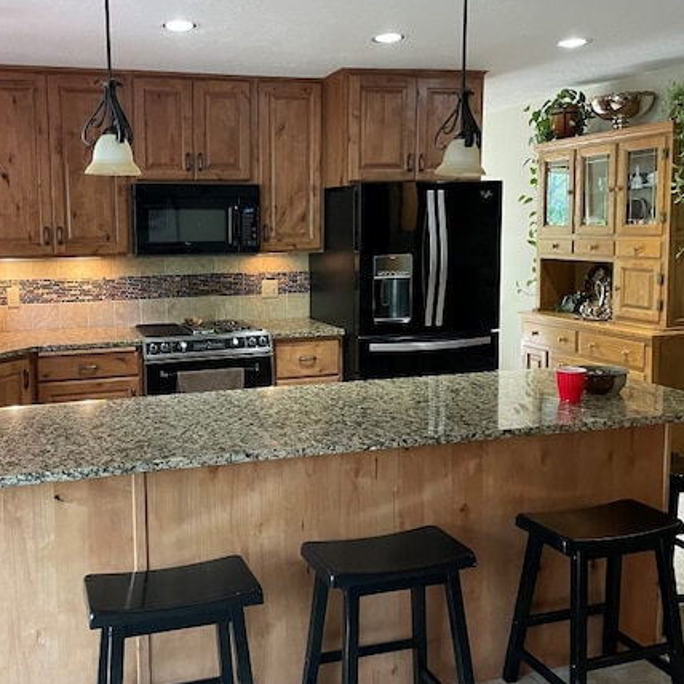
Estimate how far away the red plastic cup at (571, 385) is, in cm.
239.3
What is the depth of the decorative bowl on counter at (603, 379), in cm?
248.8
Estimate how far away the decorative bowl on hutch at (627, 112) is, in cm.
449.6
